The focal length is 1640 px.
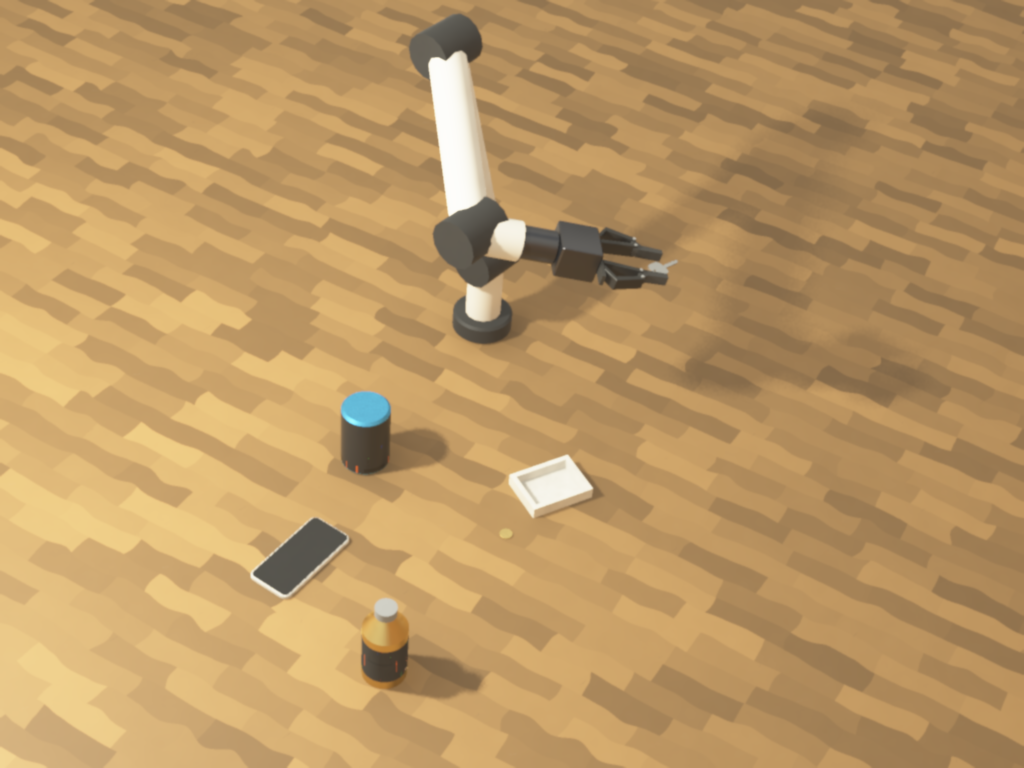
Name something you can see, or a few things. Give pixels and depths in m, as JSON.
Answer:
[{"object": "bottle", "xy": [384, 645], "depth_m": 2.127}, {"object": "can", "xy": [365, 432], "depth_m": 2.404}]

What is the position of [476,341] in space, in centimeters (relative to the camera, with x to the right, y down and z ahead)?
(-5.8, -7.0, 269.3)

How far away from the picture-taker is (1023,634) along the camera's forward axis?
7.675 ft

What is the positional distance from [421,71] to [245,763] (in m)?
1.033

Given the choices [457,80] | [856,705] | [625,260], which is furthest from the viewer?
[625,260]

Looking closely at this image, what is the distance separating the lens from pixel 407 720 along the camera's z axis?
2.158m

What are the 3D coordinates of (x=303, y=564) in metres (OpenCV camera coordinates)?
(-0.295, 0.256, 2.326)

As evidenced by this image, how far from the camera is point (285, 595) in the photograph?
228.4 centimetres

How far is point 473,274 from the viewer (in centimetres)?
261.2

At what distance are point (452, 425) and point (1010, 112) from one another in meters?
1.474

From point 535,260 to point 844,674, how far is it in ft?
2.358

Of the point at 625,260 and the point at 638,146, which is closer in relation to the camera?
the point at 625,260

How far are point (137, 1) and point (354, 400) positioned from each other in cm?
136.8

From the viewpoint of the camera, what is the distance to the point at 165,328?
8.770ft

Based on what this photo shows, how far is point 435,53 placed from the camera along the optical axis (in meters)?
2.405

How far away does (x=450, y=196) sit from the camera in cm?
231.6

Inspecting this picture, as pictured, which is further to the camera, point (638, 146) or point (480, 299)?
point (638, 146)

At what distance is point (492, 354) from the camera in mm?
2685
